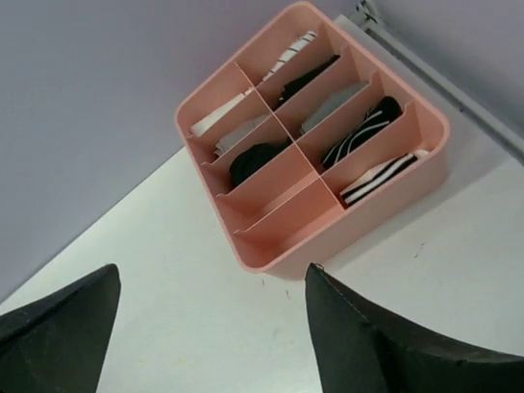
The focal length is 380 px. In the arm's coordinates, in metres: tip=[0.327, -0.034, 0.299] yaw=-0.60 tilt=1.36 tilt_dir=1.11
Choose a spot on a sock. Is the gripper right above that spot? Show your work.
Sock: pixel (386, 110)
Spot straight below the gripper: (389, 353)
Error right in the image ≈ 0.052 m
Error up in the image ≈ 0.245 m
Image right, in the arm's axes = (cos(yaw), sin(yaw)) = (cos(-0.60), sin(-0.60)) = (0.825, -0.565)
Image up, in the arm's axes = (-sin(yaw), cos(yaw)) = (0.565, 0.825)
Move = error right × image right + error up × image up = 0.052 × (0.825, -0.565) + 0.245 × (0.565, 0.825) = (0.181, 0.173) m
Target = tip + move = (0.327, -0.034) + (0.181, 0.173) = (0.508, 0.139) m
Distance to move = √(0.181² + 0.173²) = 0.250 m
Lined up (within 0.02 m)? 0.250 ≥ 0.02, so no
